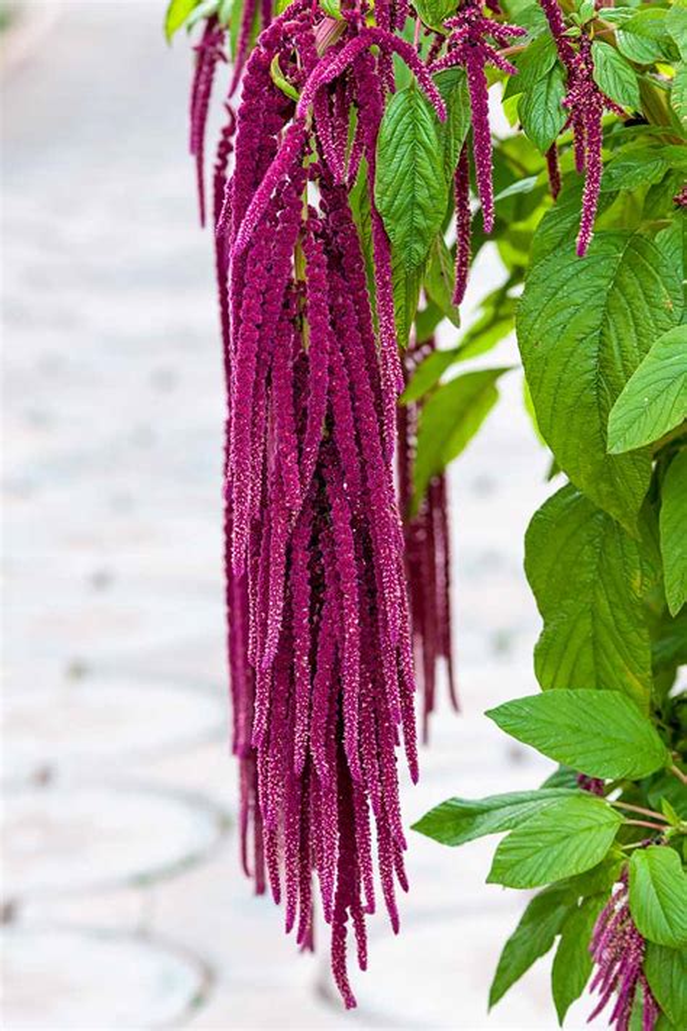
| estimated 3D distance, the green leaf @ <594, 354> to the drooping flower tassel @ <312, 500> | 16.7 cm |
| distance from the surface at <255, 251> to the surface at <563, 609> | 33.3 cm |
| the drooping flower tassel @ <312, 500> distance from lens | 109.1 cm |
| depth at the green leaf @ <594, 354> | 118.1 cm |
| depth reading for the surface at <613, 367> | 117.8 cm |
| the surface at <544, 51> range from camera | 114.5 cm |
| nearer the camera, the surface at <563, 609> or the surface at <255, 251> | the surface at <255, 251> |
